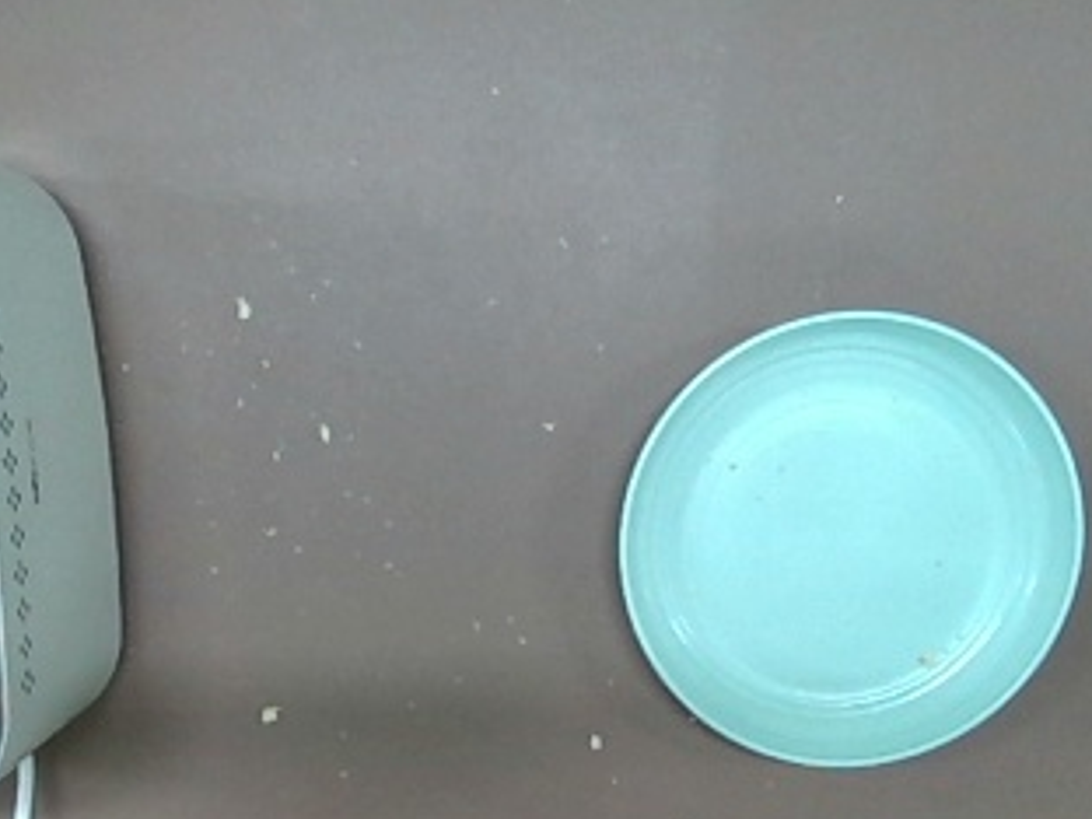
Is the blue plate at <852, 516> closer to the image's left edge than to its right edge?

No.

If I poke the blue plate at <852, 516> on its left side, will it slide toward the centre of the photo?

No.

